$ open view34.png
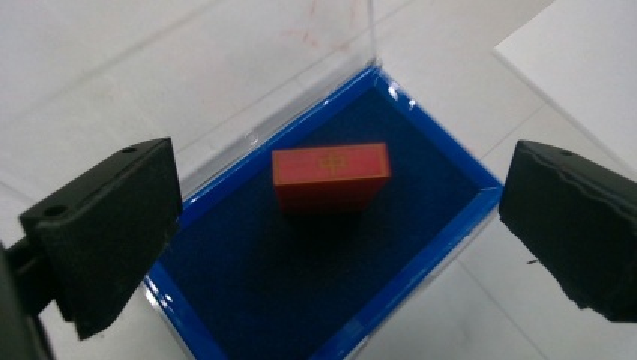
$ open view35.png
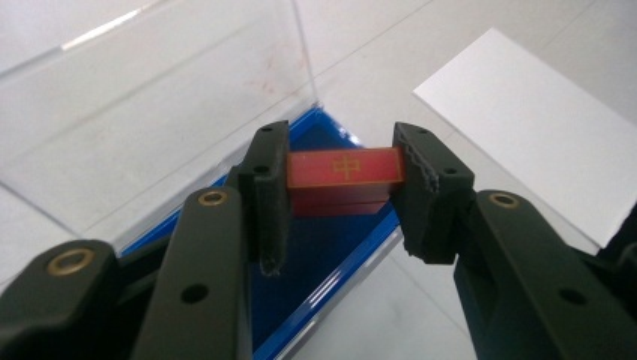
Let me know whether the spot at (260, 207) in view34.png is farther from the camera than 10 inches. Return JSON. {"estimate": false}
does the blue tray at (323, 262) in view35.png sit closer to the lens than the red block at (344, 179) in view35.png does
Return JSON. {"estimate": false}
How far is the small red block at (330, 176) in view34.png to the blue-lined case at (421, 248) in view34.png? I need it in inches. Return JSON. {"estimate_in": 2}
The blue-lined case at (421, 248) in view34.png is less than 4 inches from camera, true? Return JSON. {"estimate": false}
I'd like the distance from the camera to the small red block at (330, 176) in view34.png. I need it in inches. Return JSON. {"estimate_in": 4}
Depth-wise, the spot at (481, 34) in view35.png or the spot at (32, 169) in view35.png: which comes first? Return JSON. {"estimate": "spot at (32, 169) in view35.png"}
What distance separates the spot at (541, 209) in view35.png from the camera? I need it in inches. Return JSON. {"estimate_in": 8}
